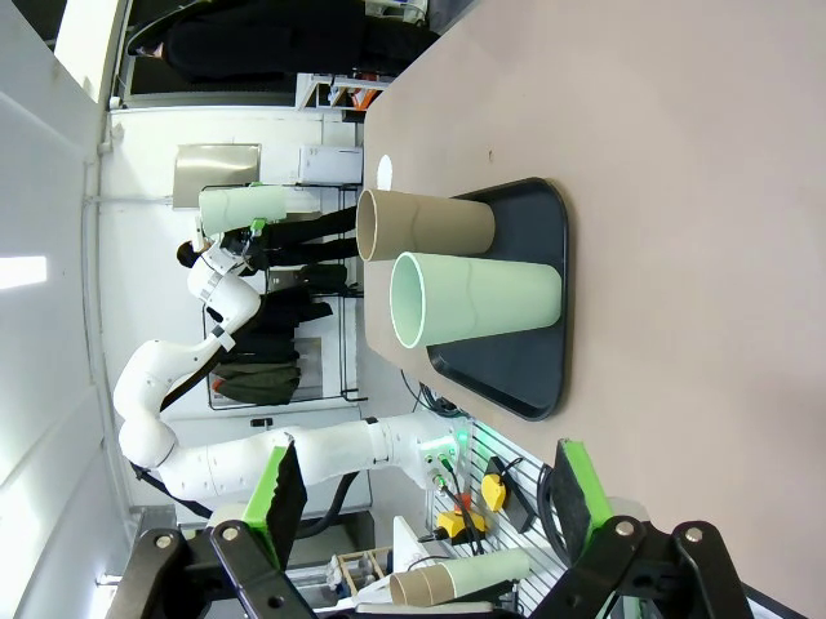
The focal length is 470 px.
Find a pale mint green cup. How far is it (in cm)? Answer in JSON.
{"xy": [445, 297], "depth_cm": 39.2}
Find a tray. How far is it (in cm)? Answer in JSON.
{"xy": [514, 370], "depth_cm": 54.9}
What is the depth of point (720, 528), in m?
0.277
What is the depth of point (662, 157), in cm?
32.5
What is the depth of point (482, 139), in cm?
58.5
